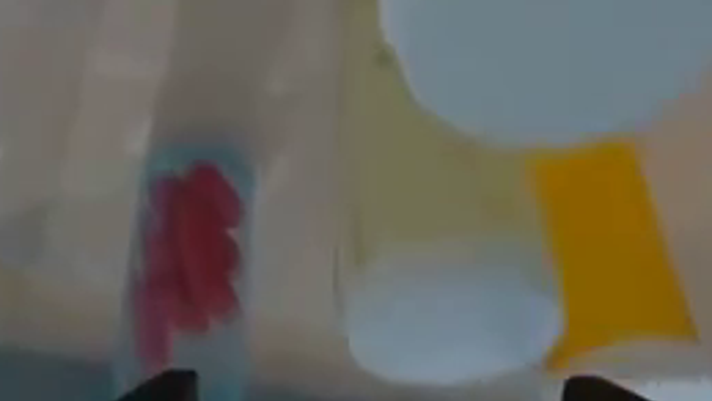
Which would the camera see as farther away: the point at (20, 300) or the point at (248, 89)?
point at (20, 300)
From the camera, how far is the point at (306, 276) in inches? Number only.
8.7
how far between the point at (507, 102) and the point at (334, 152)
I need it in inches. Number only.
4.2
